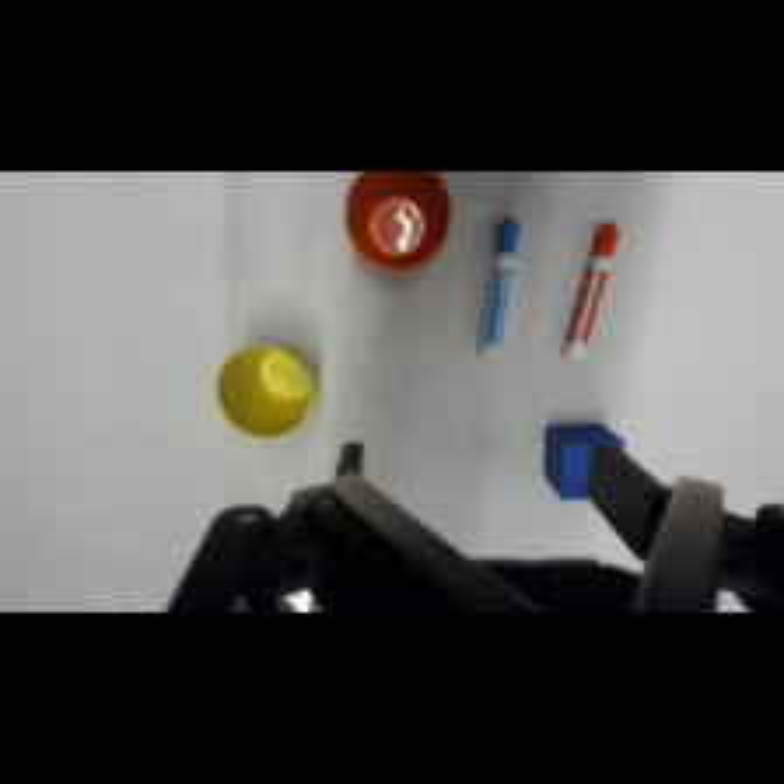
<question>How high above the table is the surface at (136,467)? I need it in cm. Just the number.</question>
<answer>0.0</answer>
